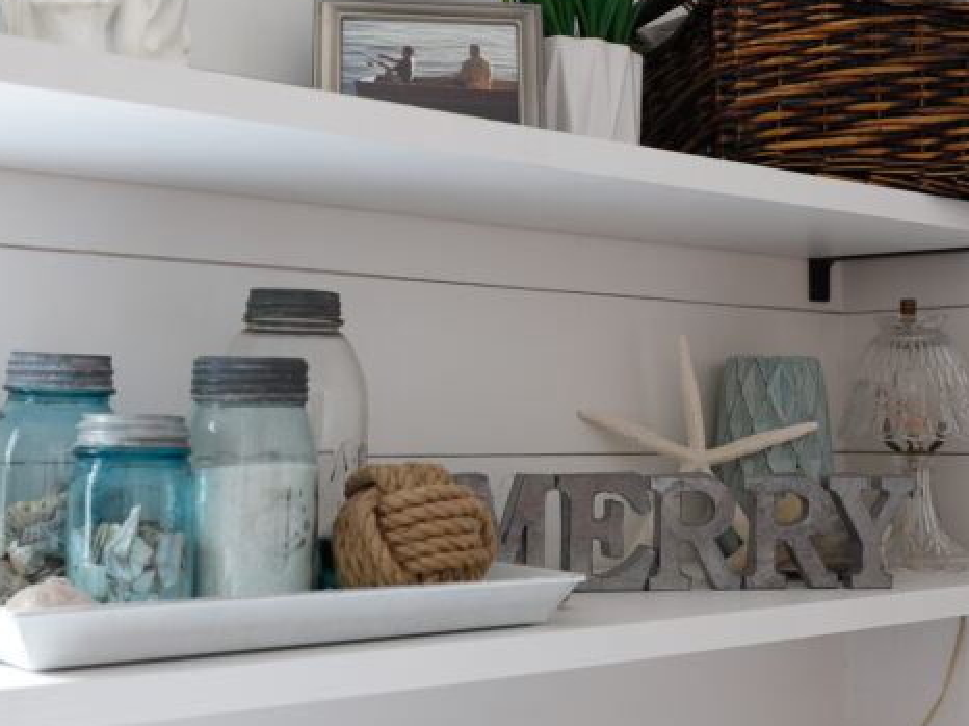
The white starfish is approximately 0.7 feet in width.
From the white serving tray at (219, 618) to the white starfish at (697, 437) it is 2.1 feet.
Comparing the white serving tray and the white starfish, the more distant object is the white starfish.
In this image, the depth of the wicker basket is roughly 6.0 feet.
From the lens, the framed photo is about 5.4 feet away.
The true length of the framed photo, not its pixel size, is 0.6 feet.
